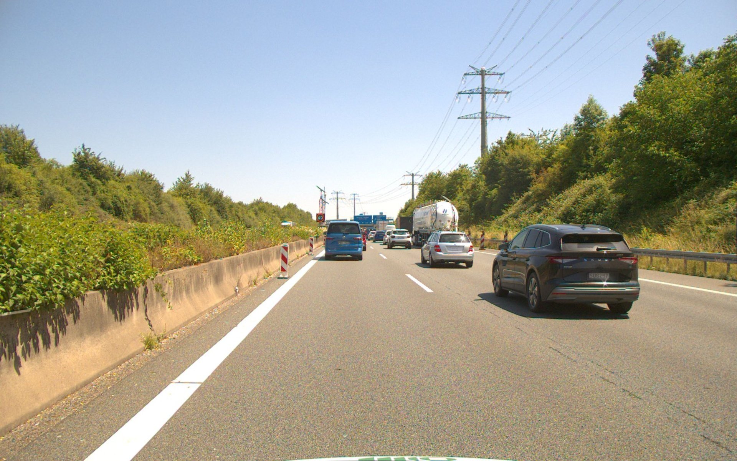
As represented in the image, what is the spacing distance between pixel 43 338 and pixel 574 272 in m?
8.26

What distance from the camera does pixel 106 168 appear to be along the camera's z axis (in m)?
70.7

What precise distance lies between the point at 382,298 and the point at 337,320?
11.2 ft

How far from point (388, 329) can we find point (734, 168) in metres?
29.6

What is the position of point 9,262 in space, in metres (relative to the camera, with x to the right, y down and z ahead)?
(-2.91, 0.27, 4.94)

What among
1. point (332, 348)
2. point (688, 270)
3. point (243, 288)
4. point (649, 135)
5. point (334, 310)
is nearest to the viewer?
point (332, 348)

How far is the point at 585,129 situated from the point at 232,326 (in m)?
55.2

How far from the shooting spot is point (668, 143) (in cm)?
3541

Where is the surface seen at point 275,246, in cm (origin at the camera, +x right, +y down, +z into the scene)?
(-373, 72, 2336)

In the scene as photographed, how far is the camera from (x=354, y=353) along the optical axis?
765 centimetres

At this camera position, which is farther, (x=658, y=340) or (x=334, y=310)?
(x=334, y=310)

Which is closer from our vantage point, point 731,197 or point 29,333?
point 29,333

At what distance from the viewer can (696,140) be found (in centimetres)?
3660

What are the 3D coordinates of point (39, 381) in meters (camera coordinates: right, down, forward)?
(-2.78, 1.22, 5.14)

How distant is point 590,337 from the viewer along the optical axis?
881 cm

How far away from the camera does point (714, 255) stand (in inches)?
862

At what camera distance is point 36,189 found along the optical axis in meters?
53.6

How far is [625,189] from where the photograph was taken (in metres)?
38.7

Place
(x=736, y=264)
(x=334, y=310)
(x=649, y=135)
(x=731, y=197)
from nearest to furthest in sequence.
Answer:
(x=334, y=310), (x=736, y=264), (x=731, y=197), (x=649, y=135)

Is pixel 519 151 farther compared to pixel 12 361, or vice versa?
pixel 519 151

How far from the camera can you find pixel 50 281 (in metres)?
5.06

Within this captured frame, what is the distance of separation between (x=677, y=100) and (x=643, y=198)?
18.9 ft

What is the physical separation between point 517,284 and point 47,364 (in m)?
9.41
